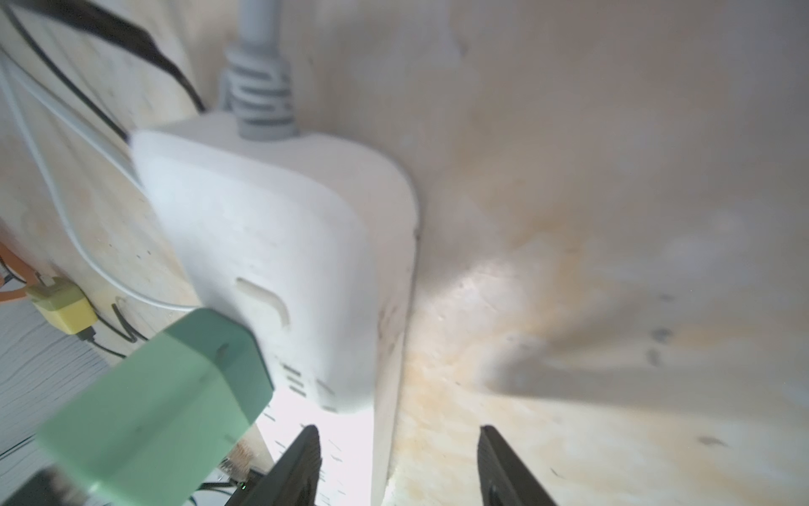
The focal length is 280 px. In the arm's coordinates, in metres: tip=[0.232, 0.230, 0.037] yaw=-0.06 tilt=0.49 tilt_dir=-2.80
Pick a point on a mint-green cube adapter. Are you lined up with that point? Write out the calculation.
Mint-green cube adapter: pixel (139, 440)
Where the gripper would land: (427, 369)
Error right in the picture ≈ -0.053 m
Error up in the picture ≈ 0.021 m (measured parallel to the ground, though from here the point appears below the landing spot)
Picture right, in the arm's axes = (cos(yaw), sin(yaw)) = (cos(-0.06), sin(-0.06)) = (0.998, -0.060)
Picture up, in the arm's axes = (-sin(yaw), cos(yaw)) = (0.060, 0.998)
Move = error right · picture right + error up · picture up = -0.053 · (0.998, -0.060) + 0.021 · (0.060, 0.998) = (-0.052, 0.024) m
New position = tip + move = (0.232, 0.230) + (-0.052, 0.024) = (0.180, 0.254) m
Distance to move = √((-0.052)² + 0.024²) = 0.057 m
Lined up (within 0.02 m)? 0.057 ≥ 0.02, so no
